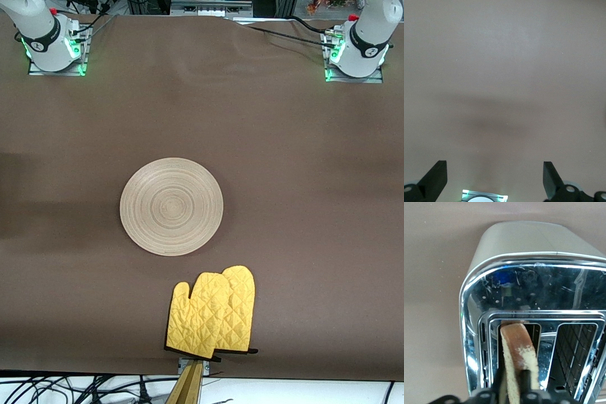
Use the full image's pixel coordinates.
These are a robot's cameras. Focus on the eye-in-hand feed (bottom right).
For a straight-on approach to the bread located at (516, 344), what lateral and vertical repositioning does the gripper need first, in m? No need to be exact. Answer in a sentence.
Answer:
For a straight-on approach to the bread located at (516, 344), shift the end effector 0.00 metres to the right and 0.03 metres up.
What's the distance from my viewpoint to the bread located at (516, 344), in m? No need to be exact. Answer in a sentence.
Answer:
From where the picture was taken, the bread located at (516, 344) is about 0.16 metres away.
